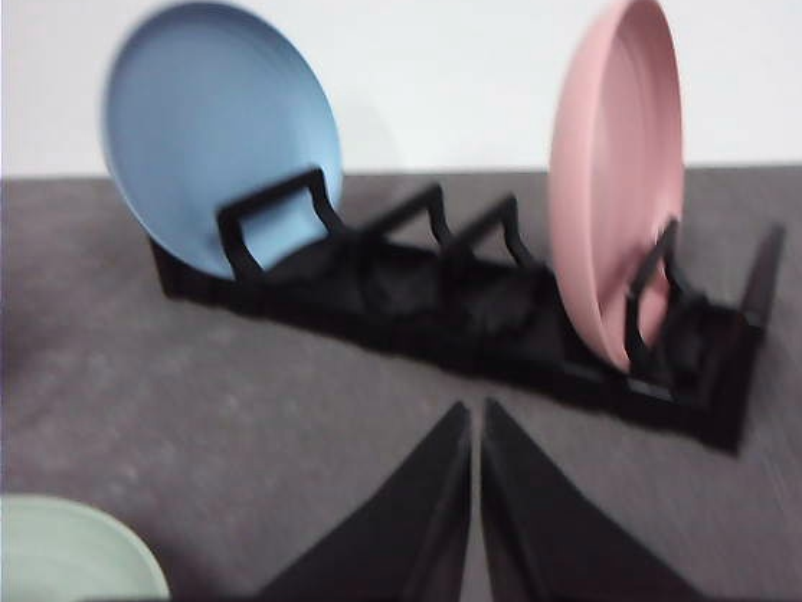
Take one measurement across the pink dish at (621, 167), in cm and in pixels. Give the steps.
True size ≈ 17.4 cm
Edge pixels: (616, 0), (616, 366)
Size in the image = 366 - 0 = 366 px
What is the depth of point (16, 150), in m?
0.761
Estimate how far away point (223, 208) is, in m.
0.435
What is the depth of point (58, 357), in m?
0.415
